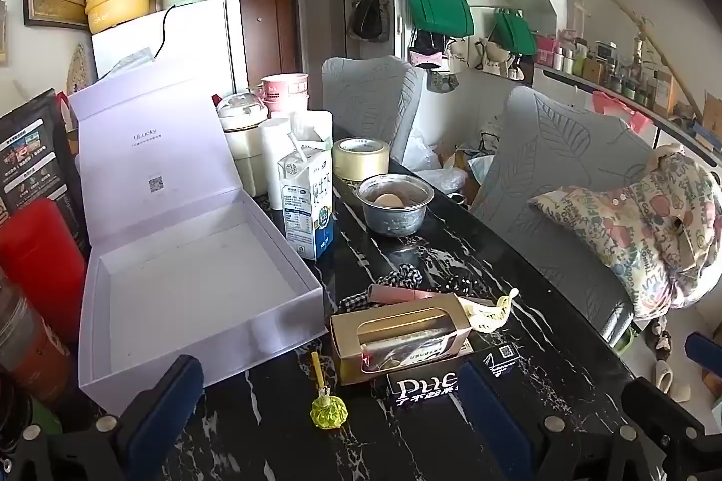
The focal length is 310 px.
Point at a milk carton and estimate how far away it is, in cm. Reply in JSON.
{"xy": [307, 194], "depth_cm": 30.6}
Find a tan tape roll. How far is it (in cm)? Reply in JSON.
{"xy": [359, 158], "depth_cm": 49.4}
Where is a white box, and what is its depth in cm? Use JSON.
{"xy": [192, 271], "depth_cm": 34.9}
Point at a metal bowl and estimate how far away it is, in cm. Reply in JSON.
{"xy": [393, 221], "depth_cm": 35.9}
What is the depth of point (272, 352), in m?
0.260
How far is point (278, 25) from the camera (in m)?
2.849
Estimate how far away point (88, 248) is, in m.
0.343
